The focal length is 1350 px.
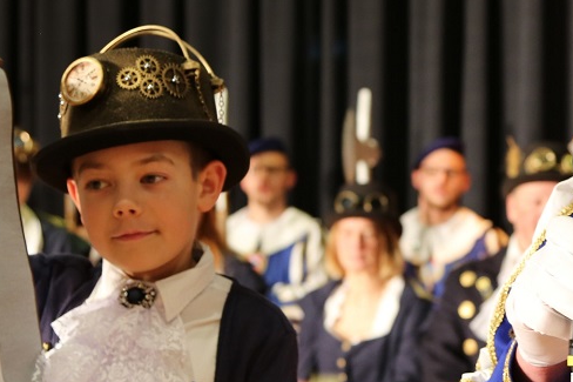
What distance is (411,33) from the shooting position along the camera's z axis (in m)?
6.49

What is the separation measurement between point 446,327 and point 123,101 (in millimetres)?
2675

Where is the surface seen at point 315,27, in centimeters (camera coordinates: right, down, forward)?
(15, -82, 677)

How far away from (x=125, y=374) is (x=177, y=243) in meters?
0.24

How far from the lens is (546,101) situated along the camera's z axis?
6.16 meters

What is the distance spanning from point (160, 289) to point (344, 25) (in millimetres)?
4699

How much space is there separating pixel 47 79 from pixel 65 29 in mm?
266

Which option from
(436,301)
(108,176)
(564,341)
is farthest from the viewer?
(436,301)

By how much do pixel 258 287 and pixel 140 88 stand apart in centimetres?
313

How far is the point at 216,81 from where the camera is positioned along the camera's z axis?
226 centimetres

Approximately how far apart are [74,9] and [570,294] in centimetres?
583

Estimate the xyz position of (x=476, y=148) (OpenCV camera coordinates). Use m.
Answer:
(0.88, -0.20, 6.24)

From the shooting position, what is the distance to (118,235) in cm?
209

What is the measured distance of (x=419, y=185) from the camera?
5708 millimetres

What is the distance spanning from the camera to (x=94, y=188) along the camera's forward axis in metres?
2.11

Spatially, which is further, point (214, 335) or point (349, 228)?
point (349, 228)

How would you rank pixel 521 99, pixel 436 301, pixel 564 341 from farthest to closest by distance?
pixel 521 99 > pixel 436 301 > pixel 564 341

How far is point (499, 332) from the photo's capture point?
5.34 feet

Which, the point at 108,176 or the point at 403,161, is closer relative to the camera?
the point at 108,176

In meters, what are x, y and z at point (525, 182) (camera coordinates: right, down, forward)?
(0.81, -0.03, 4.57)

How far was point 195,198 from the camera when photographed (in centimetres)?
218

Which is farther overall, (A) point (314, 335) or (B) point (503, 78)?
(B) point (503, 78)

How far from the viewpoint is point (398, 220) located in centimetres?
491
